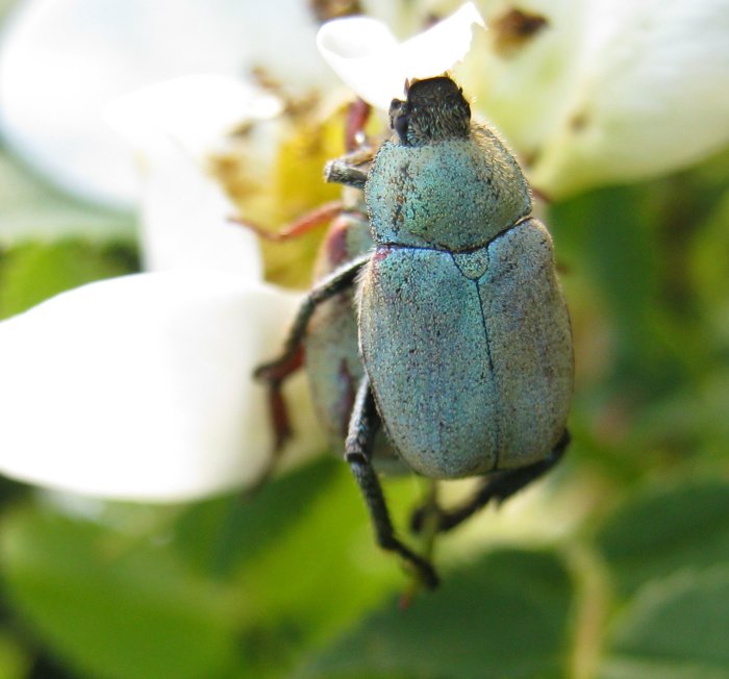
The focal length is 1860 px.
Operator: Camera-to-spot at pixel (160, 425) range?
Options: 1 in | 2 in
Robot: 2 in
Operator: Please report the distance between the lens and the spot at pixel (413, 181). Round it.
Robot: 2 in
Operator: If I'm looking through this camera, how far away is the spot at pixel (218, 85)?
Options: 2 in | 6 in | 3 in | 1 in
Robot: 2 in
